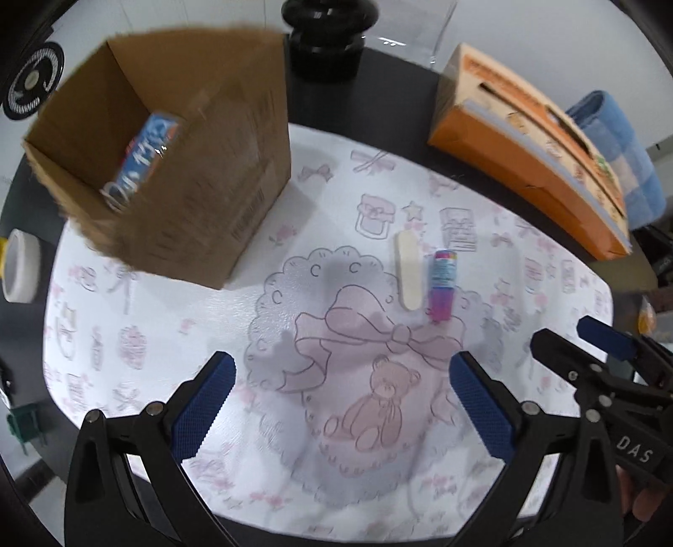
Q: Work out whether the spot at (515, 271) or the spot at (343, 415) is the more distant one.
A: Between the spot at (515, 271) and the spot at (343, 415), the object deeper in the scene is the spot at (515, 271).
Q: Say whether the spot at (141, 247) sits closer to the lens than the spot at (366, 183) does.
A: Yes
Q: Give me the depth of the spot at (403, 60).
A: The camera is separated from the spot at (403, 60) by 24 cm.
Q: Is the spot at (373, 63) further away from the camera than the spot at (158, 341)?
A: Yes
